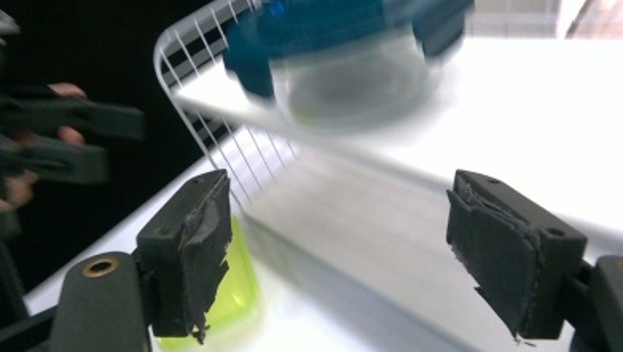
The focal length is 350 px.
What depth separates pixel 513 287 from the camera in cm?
7.5

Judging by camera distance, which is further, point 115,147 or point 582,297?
point 115,147

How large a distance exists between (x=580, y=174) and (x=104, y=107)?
0.316m

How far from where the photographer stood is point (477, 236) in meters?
0.088

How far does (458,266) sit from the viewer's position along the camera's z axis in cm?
33.8

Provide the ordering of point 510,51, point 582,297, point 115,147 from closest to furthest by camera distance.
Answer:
point 582,297
point 510,51
point 115,147

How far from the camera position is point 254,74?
19.9cm

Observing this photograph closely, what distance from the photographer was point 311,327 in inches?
13.94

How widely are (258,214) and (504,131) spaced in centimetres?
34.4

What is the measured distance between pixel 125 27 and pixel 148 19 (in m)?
0.085

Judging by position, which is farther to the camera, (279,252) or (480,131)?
(279,252)

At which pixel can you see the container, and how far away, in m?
[348,31], 0.170 m

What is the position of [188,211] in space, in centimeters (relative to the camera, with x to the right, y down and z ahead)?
(-2.8, 0.8, 8.0)

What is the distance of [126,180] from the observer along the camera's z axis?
1.177m

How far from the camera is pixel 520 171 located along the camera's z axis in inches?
6.71

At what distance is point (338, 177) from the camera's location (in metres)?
0.478

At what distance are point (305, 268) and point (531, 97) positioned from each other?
0.289 meters

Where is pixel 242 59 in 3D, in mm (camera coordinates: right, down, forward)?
(-40, -68, 201)
